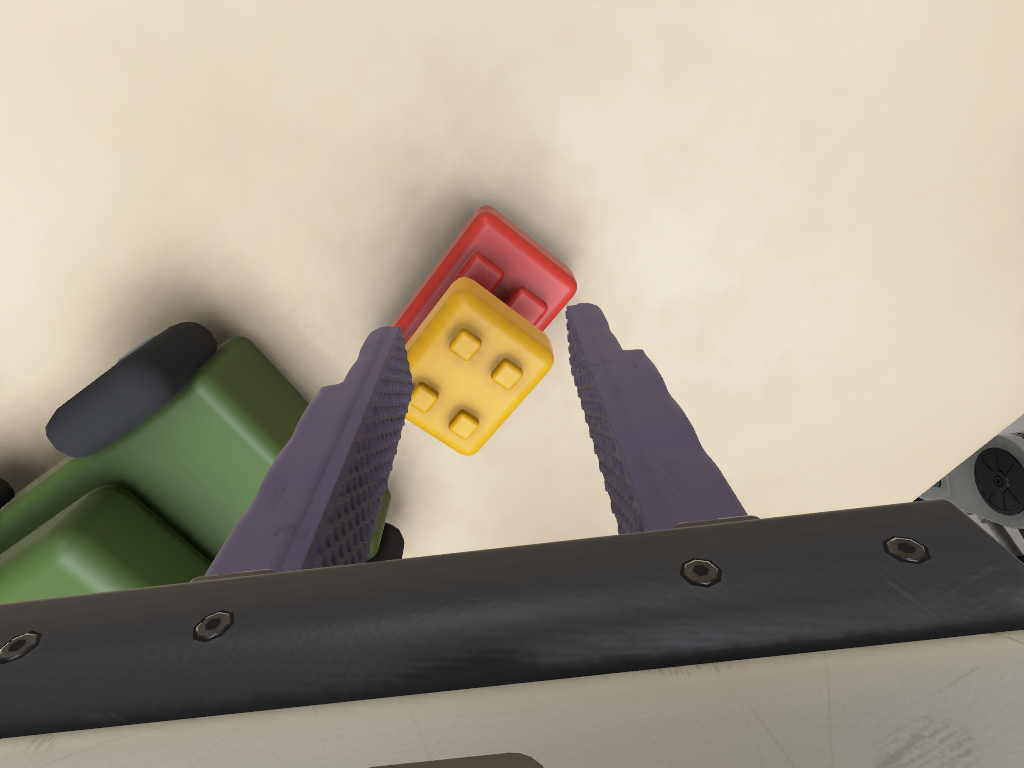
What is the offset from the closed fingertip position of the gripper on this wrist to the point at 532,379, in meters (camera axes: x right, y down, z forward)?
(0.016, 0.011, 0.030)

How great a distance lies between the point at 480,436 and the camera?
0.248m

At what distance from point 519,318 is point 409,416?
0.196ft

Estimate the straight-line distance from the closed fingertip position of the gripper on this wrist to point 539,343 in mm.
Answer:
35

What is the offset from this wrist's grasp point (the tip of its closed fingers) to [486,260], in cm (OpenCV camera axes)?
(-0.3, -4.3, 6.3)

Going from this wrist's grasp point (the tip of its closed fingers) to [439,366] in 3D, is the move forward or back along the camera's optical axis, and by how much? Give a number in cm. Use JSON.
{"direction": "forward", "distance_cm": 2.7}

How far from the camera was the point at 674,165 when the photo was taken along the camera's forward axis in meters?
0.291

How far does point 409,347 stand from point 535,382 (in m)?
0.052

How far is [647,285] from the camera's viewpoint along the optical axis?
31.6 centimetres

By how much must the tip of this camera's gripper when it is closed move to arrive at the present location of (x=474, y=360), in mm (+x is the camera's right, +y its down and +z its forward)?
(-6, 3, 26)

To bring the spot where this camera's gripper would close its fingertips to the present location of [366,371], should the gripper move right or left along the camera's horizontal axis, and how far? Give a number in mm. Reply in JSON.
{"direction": "left", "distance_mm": 32}

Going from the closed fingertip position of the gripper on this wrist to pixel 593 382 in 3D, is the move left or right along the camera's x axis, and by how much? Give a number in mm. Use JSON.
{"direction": "right", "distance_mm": 28}

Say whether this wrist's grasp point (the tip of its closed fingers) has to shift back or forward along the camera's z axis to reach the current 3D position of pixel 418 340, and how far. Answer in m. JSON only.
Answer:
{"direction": "forward", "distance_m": 0.025}

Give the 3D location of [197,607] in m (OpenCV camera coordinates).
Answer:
(-0.039, 0.028, 0.075)

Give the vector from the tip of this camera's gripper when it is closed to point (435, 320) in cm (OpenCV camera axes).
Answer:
(-2.1, -1.2, 2.1)

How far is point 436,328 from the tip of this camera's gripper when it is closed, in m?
0.030

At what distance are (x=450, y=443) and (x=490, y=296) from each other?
63 millimetres

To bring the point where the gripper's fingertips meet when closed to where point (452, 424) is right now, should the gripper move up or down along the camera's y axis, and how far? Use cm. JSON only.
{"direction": "down", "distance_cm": 2.9}

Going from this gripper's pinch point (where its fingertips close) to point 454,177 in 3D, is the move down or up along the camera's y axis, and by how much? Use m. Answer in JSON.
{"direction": "up", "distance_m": 0.087}

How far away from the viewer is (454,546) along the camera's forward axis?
386 millimetres
